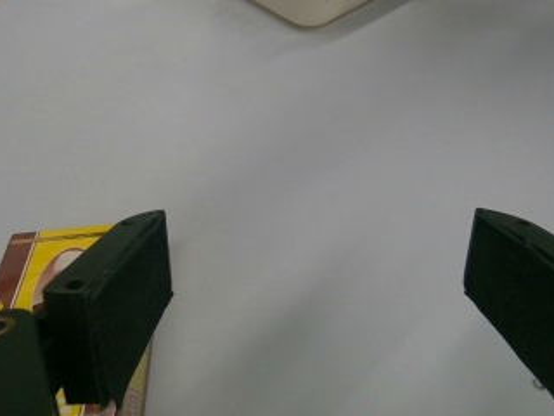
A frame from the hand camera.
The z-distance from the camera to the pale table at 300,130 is 9 inches.
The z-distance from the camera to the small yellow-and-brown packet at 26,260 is 6 inches.
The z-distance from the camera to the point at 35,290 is 6 inches.
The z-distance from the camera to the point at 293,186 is 8 inches.
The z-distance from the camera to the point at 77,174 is 8 inches.
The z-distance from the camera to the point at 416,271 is 7 inches.
